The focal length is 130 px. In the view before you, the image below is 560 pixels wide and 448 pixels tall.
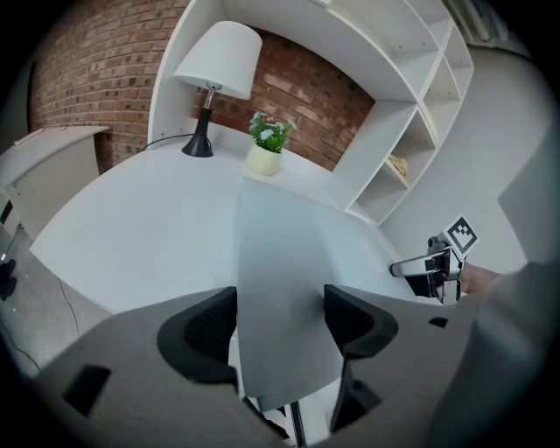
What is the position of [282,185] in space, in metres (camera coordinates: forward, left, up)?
(0.420, -0.005, 0.122)

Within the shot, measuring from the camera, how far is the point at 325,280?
0.108m

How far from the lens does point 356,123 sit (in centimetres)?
53.7

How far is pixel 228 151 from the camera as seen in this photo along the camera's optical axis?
17.80 inches

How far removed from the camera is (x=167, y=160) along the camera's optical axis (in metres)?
0.258

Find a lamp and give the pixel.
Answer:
(218, 57)

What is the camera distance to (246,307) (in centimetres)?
7.2

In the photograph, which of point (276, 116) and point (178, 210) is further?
point (276, 116)

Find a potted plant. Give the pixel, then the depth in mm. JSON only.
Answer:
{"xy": [269, 144], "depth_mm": 352}

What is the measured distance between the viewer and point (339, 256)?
5.17 inches

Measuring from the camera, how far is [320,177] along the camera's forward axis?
63.7 cm

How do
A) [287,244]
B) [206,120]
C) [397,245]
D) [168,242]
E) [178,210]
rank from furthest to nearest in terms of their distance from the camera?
1. [397,245]
2. [206,120]
3. [178,210]
4. [168,242]
5. [287,244]

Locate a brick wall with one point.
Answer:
[97,71]

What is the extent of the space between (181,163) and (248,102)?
41.2 cm

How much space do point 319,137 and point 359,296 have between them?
2.366 ft

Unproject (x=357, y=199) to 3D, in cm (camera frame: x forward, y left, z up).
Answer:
(75.1, -47.9, 15.2)

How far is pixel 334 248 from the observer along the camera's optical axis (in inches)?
5.36

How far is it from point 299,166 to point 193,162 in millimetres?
443

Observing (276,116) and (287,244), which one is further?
(276,116)

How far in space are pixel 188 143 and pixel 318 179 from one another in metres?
0.577
